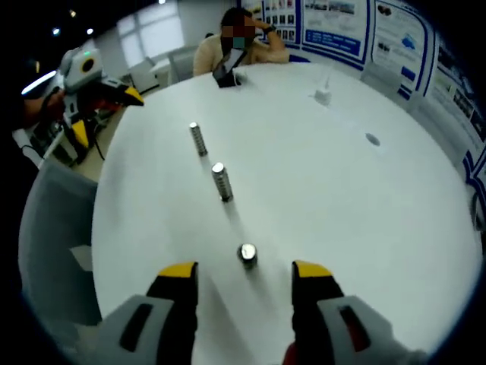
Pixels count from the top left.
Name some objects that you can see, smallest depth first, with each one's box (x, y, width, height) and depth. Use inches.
- silver metal bolt: [237, 243, 20, 26]; 4.2 in
- silver metal bolt: [212, 163, 21, 39]; 6.2 in
- silver metal bolt: [189, 122, 18, 35]; 8.1 in

